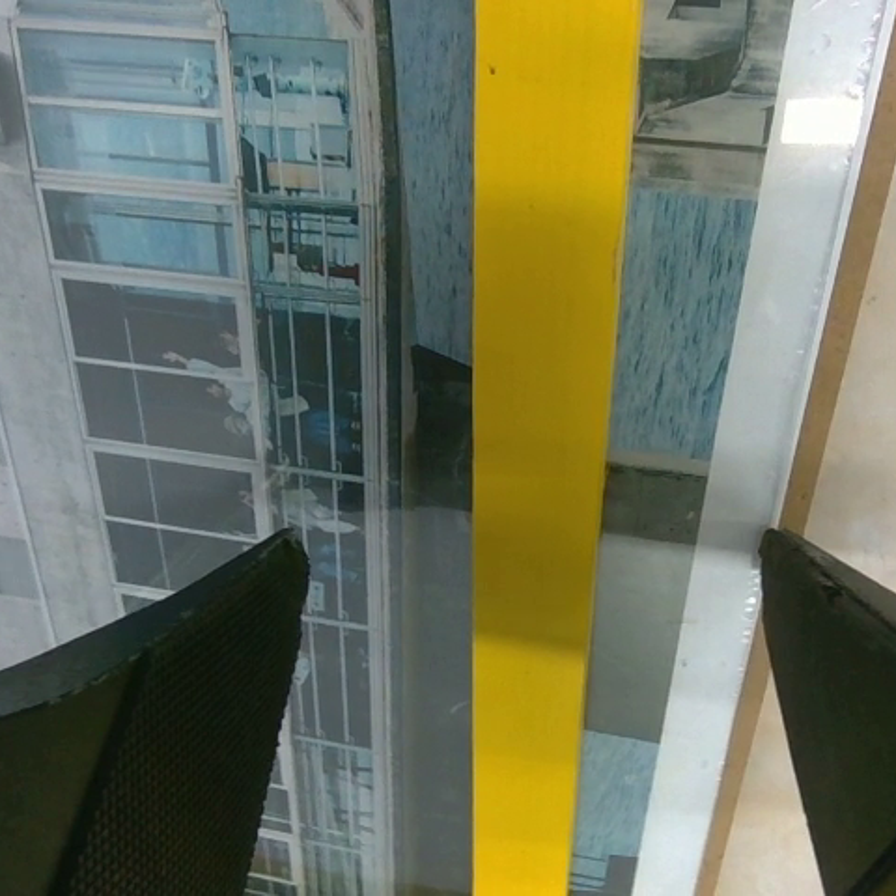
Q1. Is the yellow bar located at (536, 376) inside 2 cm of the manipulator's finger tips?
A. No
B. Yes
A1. A.

